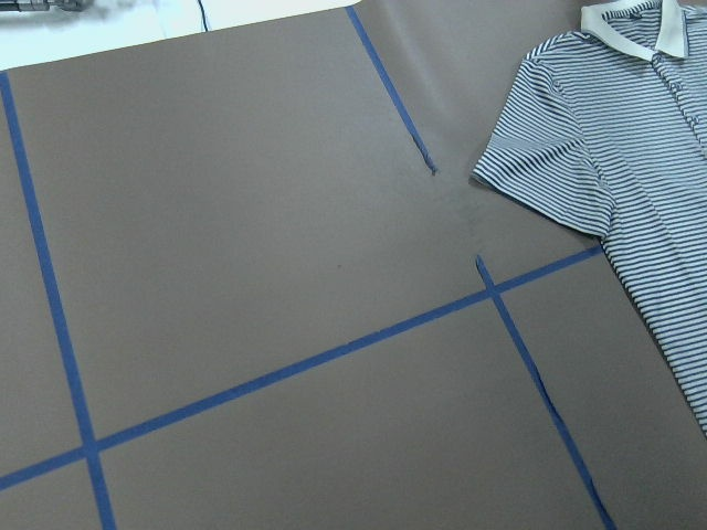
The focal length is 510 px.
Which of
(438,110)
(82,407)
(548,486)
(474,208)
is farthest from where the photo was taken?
(438,110)

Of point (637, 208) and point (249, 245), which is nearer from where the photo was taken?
point (249, 245)

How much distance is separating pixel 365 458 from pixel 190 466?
150mm

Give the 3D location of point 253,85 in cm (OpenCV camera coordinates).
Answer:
(-11.4, -20.7, 58.3)

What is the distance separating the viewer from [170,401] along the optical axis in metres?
0.450

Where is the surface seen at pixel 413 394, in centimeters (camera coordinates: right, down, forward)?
(5.6, 12.0, 48.6)

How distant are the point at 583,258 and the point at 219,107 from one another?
0.436 metres

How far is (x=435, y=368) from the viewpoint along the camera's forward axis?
49.9 centimetres

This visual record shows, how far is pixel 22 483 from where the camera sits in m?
0.409

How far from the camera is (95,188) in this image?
0.508 meters

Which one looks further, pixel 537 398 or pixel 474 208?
pixel 474 208

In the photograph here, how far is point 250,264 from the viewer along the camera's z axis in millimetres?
506

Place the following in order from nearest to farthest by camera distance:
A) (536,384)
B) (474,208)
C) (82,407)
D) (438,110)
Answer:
(82,407), (536,384), (474,208), (438,110)

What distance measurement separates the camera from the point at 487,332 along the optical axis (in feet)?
1.710

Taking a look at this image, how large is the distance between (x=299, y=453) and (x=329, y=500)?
1.85 inches

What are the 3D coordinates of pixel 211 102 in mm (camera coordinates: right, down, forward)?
(-157, -183, 565)

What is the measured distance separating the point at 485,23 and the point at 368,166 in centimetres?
28.5

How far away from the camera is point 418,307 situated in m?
0.519

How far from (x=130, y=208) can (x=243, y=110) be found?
6.41 inches

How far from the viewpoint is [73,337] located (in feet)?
1.494

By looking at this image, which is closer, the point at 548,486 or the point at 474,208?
the point at 548,486

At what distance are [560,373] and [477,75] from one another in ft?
1.226

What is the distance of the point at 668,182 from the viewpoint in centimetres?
62.9
